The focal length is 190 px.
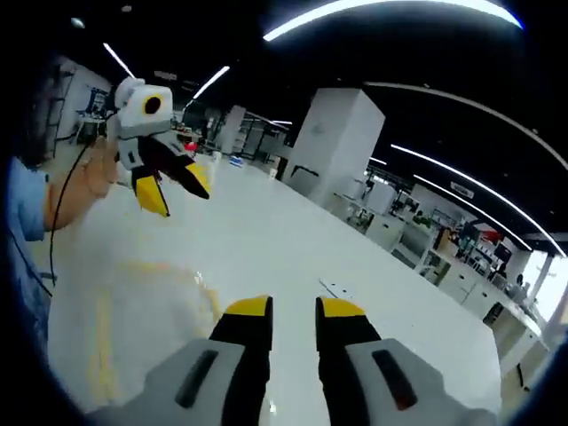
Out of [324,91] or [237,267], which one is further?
[324,91]

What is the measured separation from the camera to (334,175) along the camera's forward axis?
3.159 metres

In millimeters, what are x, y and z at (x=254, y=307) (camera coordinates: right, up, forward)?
(-21, -49, 90)

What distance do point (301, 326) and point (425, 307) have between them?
1.320 feet

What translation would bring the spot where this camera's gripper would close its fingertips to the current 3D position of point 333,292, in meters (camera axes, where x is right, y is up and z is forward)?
(0.065, -0.093, 0.211)

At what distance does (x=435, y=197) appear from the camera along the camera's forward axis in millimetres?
4292

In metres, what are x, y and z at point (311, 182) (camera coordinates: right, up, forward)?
(0.311, 0.588, 3.215)

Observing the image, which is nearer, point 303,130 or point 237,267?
point 237,267

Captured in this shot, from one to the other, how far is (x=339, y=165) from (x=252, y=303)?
3.284m

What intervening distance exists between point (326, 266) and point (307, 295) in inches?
5.32

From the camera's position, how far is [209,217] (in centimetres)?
42.0

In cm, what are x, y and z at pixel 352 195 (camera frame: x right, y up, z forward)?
(89.5, 31.4, 275.6)

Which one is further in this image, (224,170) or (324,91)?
(324,91)

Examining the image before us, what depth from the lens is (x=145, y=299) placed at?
154 millimetres

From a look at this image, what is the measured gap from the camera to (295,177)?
349.8 cm

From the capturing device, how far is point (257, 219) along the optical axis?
0.536 m

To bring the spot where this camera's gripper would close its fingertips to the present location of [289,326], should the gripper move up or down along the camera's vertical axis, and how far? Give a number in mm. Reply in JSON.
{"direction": "down", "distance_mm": 94}

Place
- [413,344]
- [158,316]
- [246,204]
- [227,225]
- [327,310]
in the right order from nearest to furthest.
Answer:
[327,310] < [158,316] < [413,344] < [227,225] < [246,204]

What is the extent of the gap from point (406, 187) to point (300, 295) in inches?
211.78

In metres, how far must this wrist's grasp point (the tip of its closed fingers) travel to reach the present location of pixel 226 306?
0.146

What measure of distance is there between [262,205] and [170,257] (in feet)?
1.486

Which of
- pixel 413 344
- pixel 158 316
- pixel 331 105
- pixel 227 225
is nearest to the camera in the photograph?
pixel 158 316

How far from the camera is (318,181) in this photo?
3.126 m

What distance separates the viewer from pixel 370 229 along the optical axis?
2321 mm

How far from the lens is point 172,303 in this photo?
0.173 m

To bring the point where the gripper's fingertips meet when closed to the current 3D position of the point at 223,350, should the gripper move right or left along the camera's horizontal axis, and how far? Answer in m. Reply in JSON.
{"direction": "left", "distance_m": 0.038}

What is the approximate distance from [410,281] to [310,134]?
3397 mm
